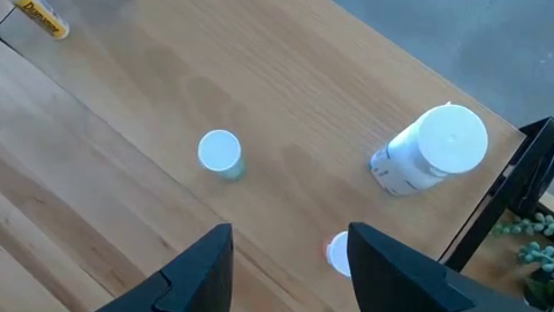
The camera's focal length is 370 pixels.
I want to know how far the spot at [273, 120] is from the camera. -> ~30 centimeters
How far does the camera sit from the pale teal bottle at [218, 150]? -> ~23 centimeters
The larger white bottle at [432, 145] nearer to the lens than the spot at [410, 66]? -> Yes
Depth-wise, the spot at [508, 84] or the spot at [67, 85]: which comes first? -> The spot at [67, 85]
